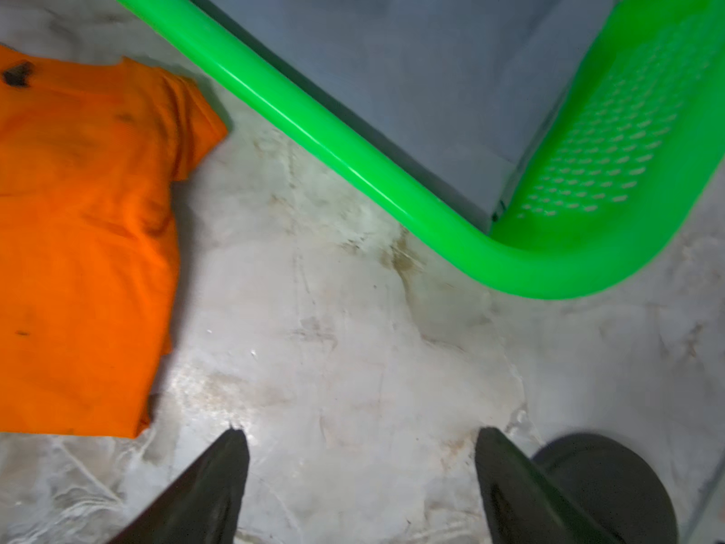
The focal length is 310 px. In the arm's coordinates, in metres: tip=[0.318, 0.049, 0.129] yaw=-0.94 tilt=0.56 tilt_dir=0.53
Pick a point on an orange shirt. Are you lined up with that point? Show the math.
Orange shirt: pixel (63, 152)
Where the gripper would land: (354, 365)
Gap right in the image ≈ -0.181 m
Gap up in the image ≈ 0.124 m
Image right, in the arm's axes = (cos(yaw), sin(yaw)) = (cos(-0.94), sin(-0.94)) = (0.590, -0.808)
Image up, in the arm's axes = (-sin(yaw), cos(yaw)) = (0.808, 0.590)
Move = gap right · image right + gap up · image up = -0.181 · (0.590, -0.808) + 0.124 · (0.808, 0.590) = (-0.007, 0.219) m
Target = tip + move = (0.318, 0.049) + (-0.007, 0.219) = (0.311, 0.268) m
Length of the move = √((-0.007)² + 0.219²) = 0.219 m
Lined up (within 0.02 m)? 0.219 ≥ 0.02, so no
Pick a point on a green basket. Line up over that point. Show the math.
Green basket: pixel (679, 65)
Where the gripper would land: (354, 365)
Gap right in the image ≈ 0.162 m
Gap up in the image ≈ 0.156 m
Image right, in the arm's axes = (cos(yaw), sin(yaw)) = (cos(-0.94), sin(-0.94)) = (0.590, -0.808)
Image up, in the arm's axes = (-sin(yaw), cos(yaw)) = (0.808, 0.590)
Move = gap right · image right + gap up · image up = 0.162 · (0.590, -0.808) + 0.156 · (0.808, 0.590) = (0.222, -0.039) m
Target = tip + move = (0.318, 0.049) + (0.222, -0.039) = (0.540, 0.010) m
Length of the move = √(0.222² + (-0.039)²) = 0.225 m
Lined up before the move (within 0.02 m)? 0.225 ≥ 0.02, so no
